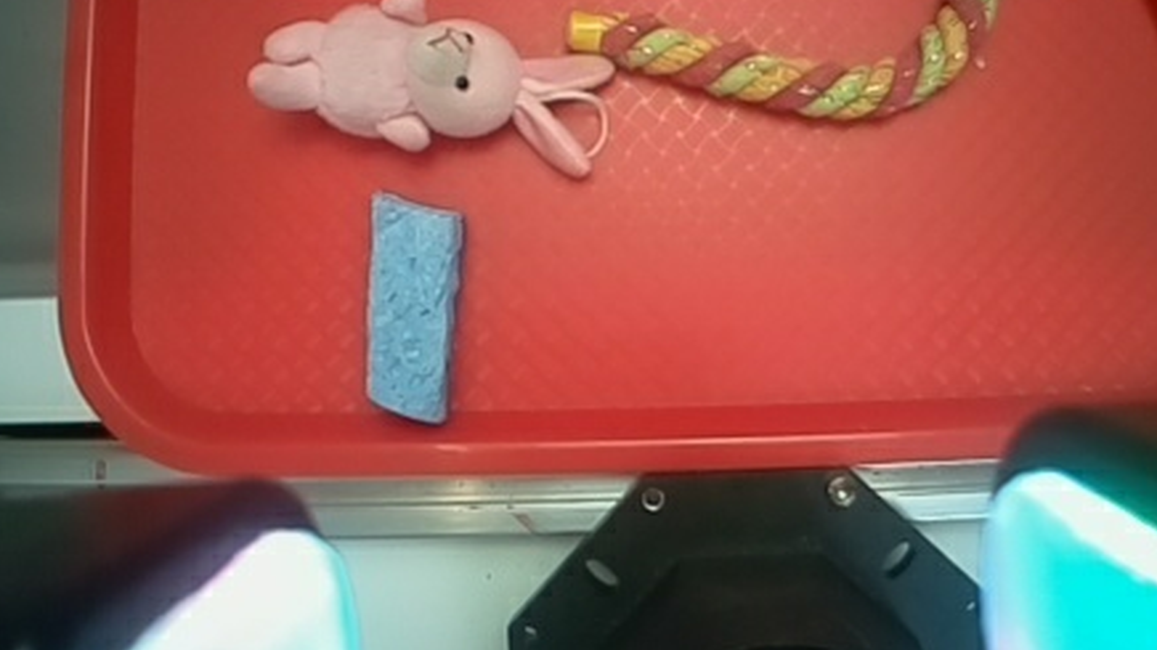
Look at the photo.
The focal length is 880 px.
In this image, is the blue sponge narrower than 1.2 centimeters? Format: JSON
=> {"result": false}
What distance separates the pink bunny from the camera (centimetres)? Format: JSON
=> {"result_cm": 28.2}
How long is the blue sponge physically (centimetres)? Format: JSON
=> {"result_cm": 6.9}
